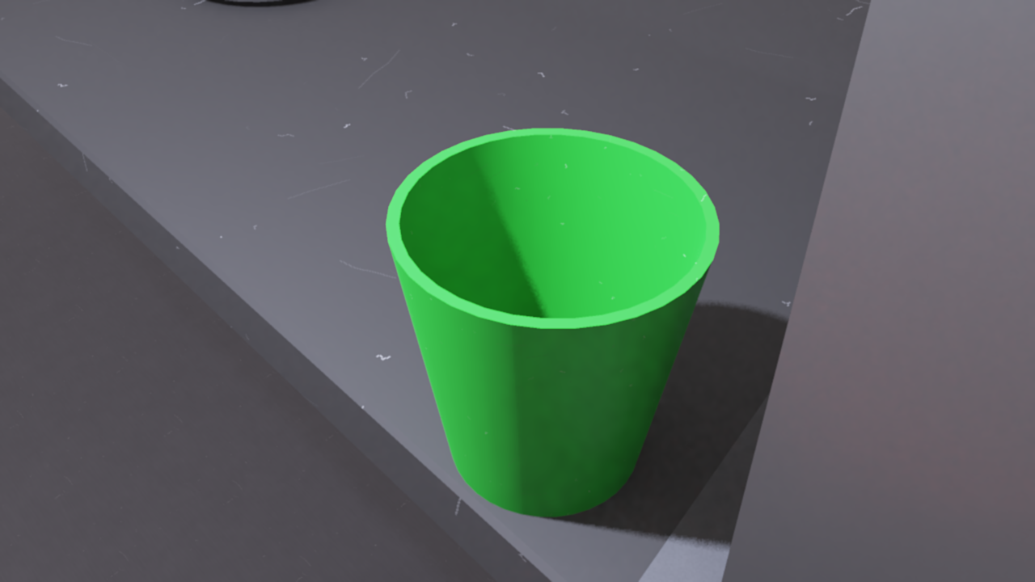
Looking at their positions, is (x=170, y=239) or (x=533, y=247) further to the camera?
(x=170, y=239)

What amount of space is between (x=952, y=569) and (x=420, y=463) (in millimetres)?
149

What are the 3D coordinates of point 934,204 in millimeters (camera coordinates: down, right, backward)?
(-14, 67, -154)

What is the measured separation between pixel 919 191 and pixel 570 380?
0.296ft

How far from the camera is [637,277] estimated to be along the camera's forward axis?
271 mm

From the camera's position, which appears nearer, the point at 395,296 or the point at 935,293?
the point at 935,293

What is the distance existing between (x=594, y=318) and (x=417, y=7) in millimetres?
354

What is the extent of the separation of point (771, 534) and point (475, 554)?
97 millimetres

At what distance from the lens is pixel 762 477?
215 mm

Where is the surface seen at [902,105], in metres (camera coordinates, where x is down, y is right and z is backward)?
(-0.029, 0.060, -0.149)

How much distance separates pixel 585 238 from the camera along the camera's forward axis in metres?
0.277

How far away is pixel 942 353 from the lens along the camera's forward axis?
16.7 centimetres

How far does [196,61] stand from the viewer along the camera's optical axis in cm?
46.8

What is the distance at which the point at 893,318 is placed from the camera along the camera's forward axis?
0.170 meters

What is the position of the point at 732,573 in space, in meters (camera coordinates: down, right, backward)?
(0.071, 0.054, -0.241)

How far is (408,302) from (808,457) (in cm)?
9.8

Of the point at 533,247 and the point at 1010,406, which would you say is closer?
the point at 1010,406

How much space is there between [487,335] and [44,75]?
34.8 centimetres

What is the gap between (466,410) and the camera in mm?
240

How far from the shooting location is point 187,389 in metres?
1.568

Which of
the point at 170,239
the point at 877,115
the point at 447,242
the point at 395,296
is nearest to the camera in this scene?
the point at 877,115

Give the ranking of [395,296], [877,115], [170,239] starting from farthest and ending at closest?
1. [170,239]
2. [395,296]
3. [877,115]

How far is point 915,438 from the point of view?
181 millimetres
